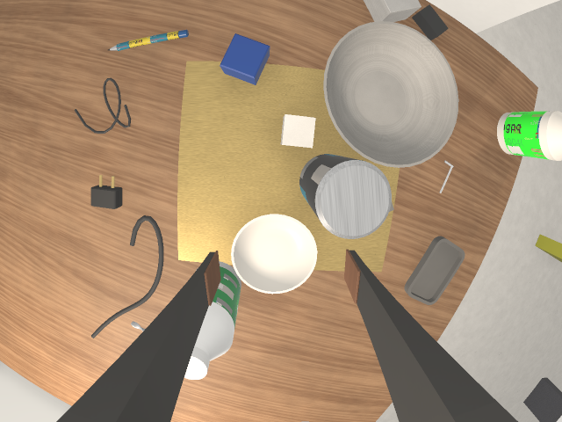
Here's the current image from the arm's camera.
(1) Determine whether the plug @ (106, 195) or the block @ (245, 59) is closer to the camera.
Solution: Between the plug @ (106, 195) and the block @ (245, 59), the one more in the foreground is the block.
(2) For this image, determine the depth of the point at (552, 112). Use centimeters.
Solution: Relative to the camera, the point at (552, 112) sits at a depth of 23.9 cm.
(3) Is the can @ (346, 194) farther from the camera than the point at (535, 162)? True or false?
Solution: false
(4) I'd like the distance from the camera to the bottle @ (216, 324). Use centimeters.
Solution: Seen from the camera, the bottle @ (216, 324) lies at a depth of 25.0 cm.
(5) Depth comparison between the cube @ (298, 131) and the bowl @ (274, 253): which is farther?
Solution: For the cube @ (298, 131) versus the bowl @ (274, 253), the deeper object is the bowl.
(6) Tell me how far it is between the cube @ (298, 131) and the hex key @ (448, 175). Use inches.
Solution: Measured in 3D, the distance from the cube @ (298, 131) to the hex key @ (448, 175) is 8.6 in.
